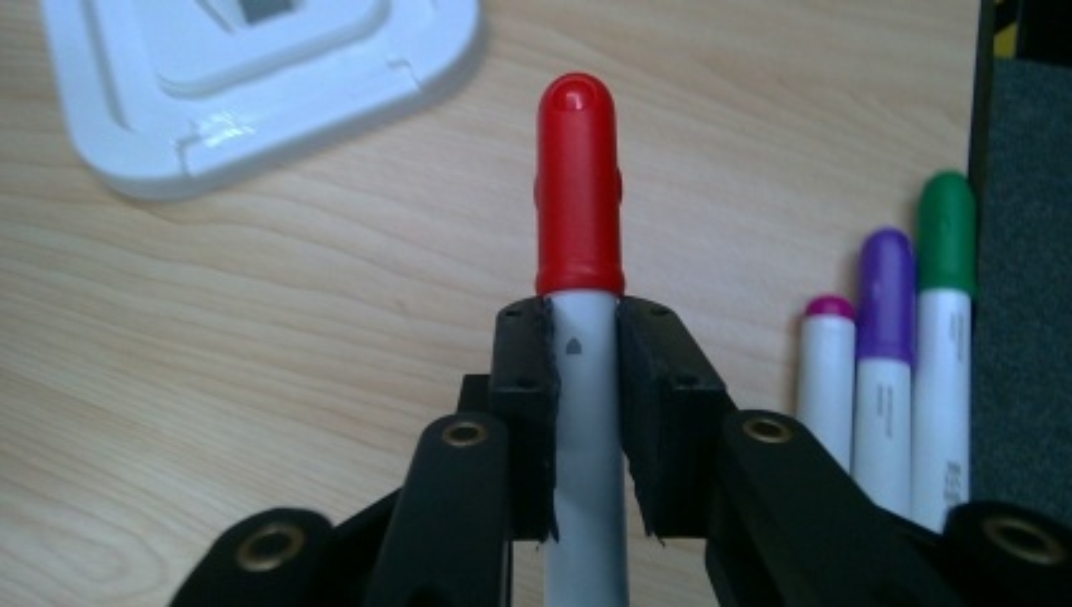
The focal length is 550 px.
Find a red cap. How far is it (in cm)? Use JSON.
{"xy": [577, 178], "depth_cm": 11.1}
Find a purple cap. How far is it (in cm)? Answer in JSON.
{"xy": [883, 322], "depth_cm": 16.8}
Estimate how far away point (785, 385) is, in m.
0.178
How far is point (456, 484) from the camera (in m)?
0.061
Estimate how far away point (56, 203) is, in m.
0.212
